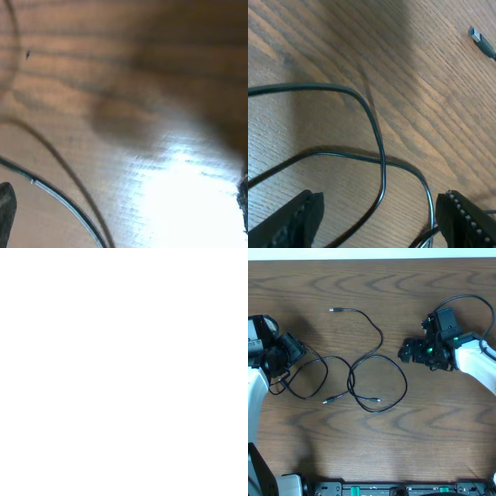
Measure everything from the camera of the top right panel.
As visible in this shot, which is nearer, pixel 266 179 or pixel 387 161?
pixel 266 179

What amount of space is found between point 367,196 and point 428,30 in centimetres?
17.7

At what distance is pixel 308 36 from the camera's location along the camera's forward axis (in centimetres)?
18.3

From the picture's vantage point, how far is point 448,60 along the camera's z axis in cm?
24.0

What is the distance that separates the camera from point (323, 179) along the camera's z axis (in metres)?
0.20

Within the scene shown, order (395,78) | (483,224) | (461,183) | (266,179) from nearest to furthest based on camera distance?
1. (483,224)
2. (266,179)
3. (395,78)
4. (461,183)

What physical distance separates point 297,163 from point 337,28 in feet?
0.39

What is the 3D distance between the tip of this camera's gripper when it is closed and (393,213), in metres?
0.14

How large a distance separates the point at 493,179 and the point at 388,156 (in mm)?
159

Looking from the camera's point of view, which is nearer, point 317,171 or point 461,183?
point 317,171

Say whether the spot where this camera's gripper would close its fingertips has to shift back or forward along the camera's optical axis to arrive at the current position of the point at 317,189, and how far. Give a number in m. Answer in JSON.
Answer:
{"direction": "forward", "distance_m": 0.099}

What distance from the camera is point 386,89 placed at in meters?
0.21

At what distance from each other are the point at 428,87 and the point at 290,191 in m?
0.16

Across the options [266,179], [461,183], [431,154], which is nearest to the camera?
[266,179]

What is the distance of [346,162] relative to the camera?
203 mm

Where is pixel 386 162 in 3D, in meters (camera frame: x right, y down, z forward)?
(0.014, 0.037, 0.217)

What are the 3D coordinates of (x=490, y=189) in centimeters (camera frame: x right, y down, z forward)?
(15.4, 8.5, 28.1)

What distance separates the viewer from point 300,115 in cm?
18.5

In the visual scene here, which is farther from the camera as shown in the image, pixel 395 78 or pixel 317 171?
pixel 395 78

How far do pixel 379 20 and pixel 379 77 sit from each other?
52mm

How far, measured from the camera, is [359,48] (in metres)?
0.20

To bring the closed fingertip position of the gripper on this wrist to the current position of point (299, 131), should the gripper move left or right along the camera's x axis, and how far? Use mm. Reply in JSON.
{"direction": "left", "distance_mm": 62}

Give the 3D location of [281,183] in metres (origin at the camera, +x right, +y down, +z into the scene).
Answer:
(-0.073, 0.048, 0.183)

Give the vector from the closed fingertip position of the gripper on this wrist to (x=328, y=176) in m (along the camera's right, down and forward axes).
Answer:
(-0.041, 0.012, 0.102)

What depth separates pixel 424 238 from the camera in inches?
9.58

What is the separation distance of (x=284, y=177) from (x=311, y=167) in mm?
22

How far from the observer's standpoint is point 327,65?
0.19m
